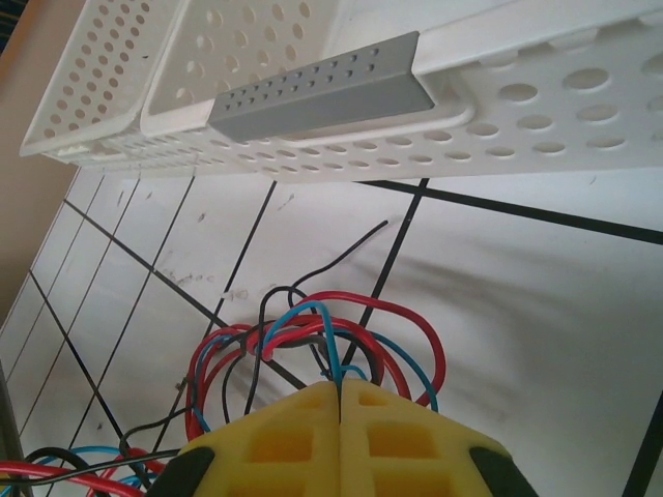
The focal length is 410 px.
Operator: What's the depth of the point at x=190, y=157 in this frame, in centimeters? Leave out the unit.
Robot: 25.7
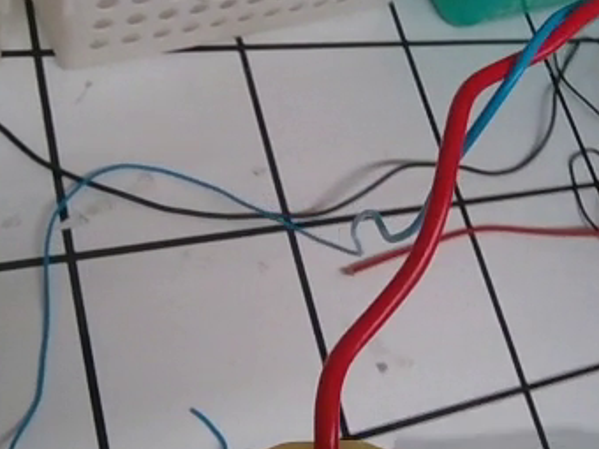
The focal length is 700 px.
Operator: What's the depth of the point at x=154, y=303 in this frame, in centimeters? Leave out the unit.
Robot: 29.6
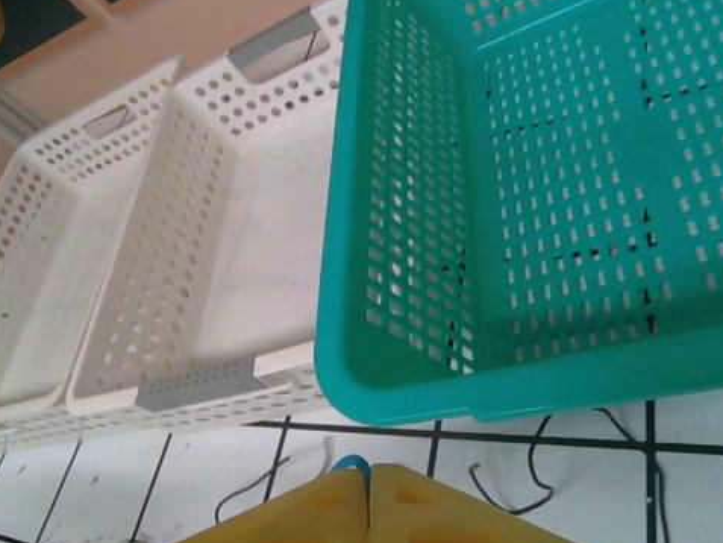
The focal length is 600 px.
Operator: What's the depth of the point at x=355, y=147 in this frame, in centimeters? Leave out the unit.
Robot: 28.5
